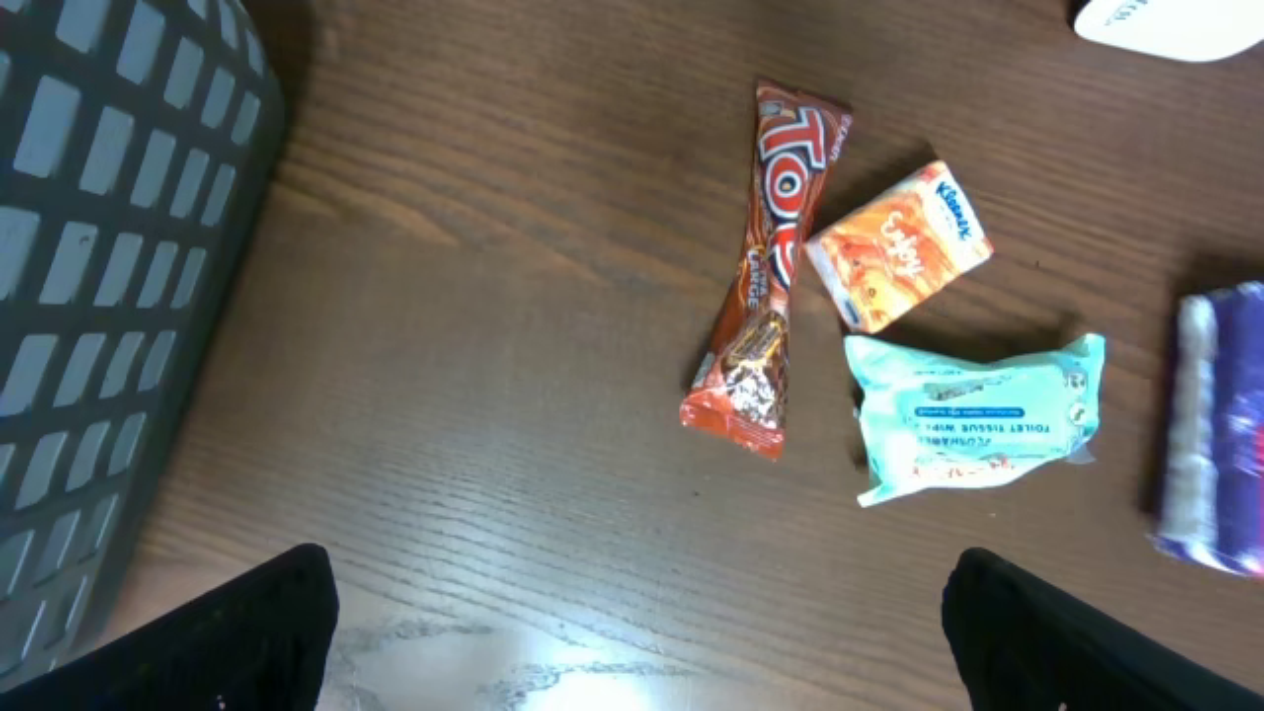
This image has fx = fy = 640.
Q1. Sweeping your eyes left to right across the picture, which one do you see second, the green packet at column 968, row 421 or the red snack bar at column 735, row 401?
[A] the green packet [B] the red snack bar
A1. A

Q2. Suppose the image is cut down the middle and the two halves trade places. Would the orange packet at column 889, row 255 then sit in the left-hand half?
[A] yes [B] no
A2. A

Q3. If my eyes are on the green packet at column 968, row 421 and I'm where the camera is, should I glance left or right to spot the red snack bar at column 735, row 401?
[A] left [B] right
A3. A

